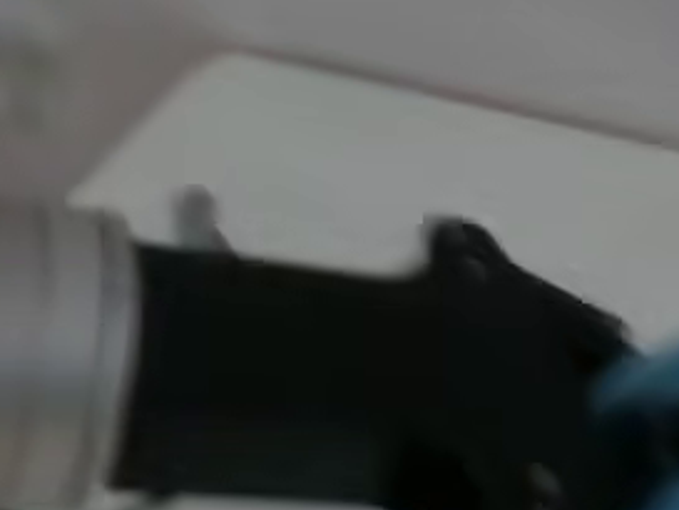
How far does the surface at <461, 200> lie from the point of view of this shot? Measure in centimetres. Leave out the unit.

65

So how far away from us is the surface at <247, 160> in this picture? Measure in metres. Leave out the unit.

0.77

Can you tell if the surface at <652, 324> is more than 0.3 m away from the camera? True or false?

True

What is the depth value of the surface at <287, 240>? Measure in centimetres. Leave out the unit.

70

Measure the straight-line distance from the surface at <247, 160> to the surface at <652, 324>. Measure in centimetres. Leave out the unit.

28

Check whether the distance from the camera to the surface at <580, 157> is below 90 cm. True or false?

True

